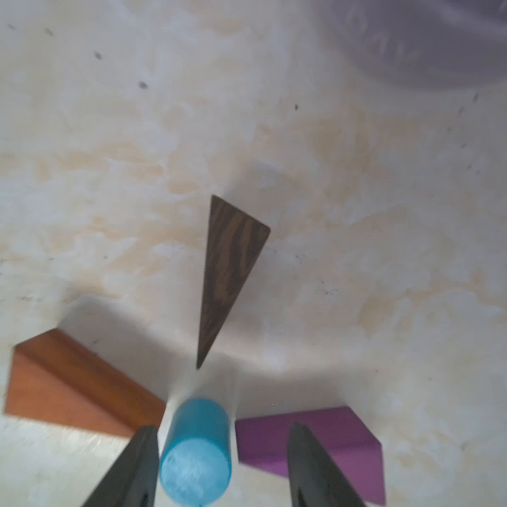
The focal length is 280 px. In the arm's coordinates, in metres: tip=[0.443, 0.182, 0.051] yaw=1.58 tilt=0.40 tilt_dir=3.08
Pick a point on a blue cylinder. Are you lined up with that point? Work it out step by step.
Blue cylinder: pixel (196, 451)
Spot straight below the gripper: (224, 376)
Offset right in the image ≈ -0.011 m
Offset up in the image ≈ -0.015 m
Image right, in the arm's axes = (cos(yaw), sin(yaw)) = (cos(1.58), sin(1.58)) = (-0.009, 1.000)
Image up, in the arm's axes = (-sin(yaw), cos(yaw)) = (-1.000, -0.009)
Move = offset right · image right + offset up · image up = -0.011 · (-0.009, 1.000) + (-0.015) · (-1.000, -0.009) = (0.015, -0.011) m
New position = tip + move = (0.443, 0.182) + (0.015, -0.011) = (0.458, 0.171) m
Length of the move = √(0.015² + (-0.011)²) = 0.019 m
Lined up (within 0.02 m)? 0.019 < 0.02, so yes
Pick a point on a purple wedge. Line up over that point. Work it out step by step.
Purple wedge: pixel (329, 438)
Spot straight below the gripper: (224, 376)
Offset right in the image ≈ 0.046 m
Offset up in the image ≈ -0.019 m
Image right, in the arm's axes = (cos(yaw), sin(yaw)) = (cos(1.58), sin(1.58)) = (-0.009, 1.000)
Image up, in the arm's axes = (-sin(yaw), cos(yaw)) = (-1.000, -0.009)
Move = offset right · image right + offset up · image up = 0.046 · (-0.009, 1.000) + (-0.019) · (-1.000, -0.009) = (0.019, 0.046) m
New position = tip + move = (0.443, 0.182) + (0.019, 0.046) = (0.462, 0.228) m
Length of the move = √(0.019² + 0.046²) = 0.050 m
Lined up before the move (within 0.02 m)? 0.050 ≥ 0.02, so no
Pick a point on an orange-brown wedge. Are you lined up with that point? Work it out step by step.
Orange-brown wedge: pixel (75, 391)
Spot straight below the gripper: (224, 376)
Offset right in the image ≈ -0.059 m
Offset up in the image ≈ 0.005 m, ignoring height (the point only appears below the landing spot because of the viewpoint)
Image right, in the arm's axes = (cos(yaw), sin(yaw)) = (cos(1.58), sin(1.58)) = (-0.009, 1.000)
Image up, in the arm's axes = (-sin(yaw), cos(yaw)) = (-1.000, -0.009)
Move = offset right · image right + offset up · image up = -0.059 · (-0.009, 1.000) + 0.005 · (-1.000, -0.009) = (-0.004, -0.059) m
New position = tip + move = (0.443, 0.182) + (-0.004, -0.059) = (0.439, 0.123) m
Length of the move = √((-0.004)² + (-0.059)²) = 0.059 m
Lined up (within 0.02 m)? 0.059 ≥ 0.02, so no
